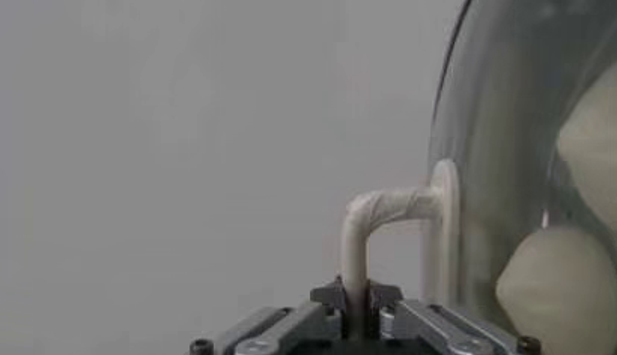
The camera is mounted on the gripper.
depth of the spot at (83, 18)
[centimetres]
Around 47.6 centimetres.
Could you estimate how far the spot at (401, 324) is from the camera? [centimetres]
Around 18.9 centimetres.
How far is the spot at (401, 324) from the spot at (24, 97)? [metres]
Around 0.447 metres.
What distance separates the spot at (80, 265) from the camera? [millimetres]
Around 486 millimetres.
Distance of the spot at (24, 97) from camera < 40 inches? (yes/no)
Yes.
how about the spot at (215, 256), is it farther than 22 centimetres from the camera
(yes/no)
Yes.
